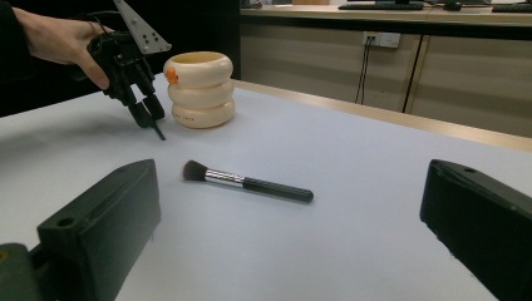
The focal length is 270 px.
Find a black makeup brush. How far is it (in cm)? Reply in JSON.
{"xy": [247, 182], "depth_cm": 28.8}
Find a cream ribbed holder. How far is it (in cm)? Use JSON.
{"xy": [200, 90], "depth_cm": 38.6}
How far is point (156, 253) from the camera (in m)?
0.225
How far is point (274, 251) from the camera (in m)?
0.224
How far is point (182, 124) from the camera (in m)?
0.419
